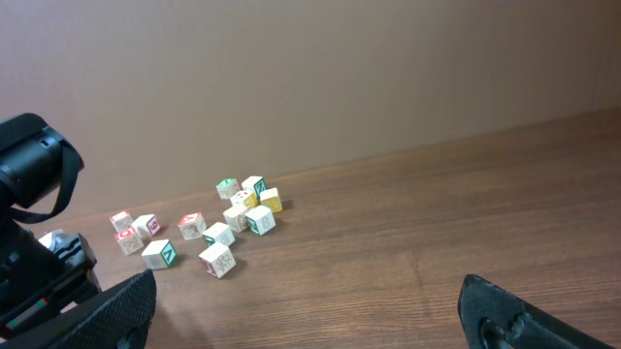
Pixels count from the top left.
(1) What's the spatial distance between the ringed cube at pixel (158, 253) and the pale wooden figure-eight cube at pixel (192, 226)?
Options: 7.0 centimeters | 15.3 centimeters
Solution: 7.0 centimeters
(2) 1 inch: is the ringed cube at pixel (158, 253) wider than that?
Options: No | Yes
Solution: Yes
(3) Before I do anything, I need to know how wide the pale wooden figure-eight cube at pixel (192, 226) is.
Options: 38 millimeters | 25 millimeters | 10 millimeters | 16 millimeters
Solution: 38 millimeters
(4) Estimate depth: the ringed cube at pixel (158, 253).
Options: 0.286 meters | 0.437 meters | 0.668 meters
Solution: 0.437 meters
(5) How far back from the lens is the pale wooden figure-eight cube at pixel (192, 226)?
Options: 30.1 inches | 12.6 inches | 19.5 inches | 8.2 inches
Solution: 19.5 inches
